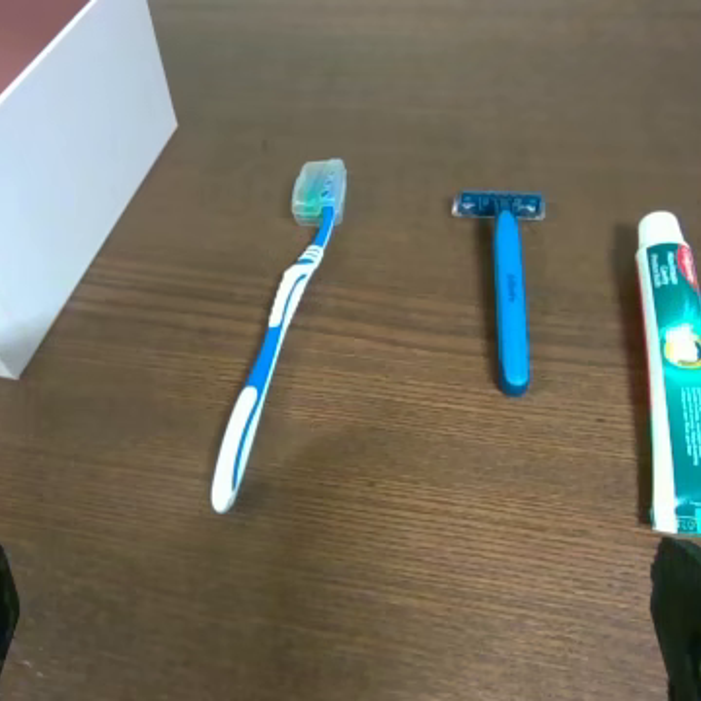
The gripper must shift which way to line up with the blue razor at (x=507, y=207), left or right? Return JSON.
Answer:
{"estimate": "right"}
Please report the distance between the fingertips and the toothbrush at (x=320, y=178). [m] Return JSON.
Answer:
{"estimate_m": 0.260}
How much further along its pointing direction must the tool tip go to reach the level of the blue razor at (x=507, y=207)? [m] Return JSON.
Answer:
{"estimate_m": 0.236}
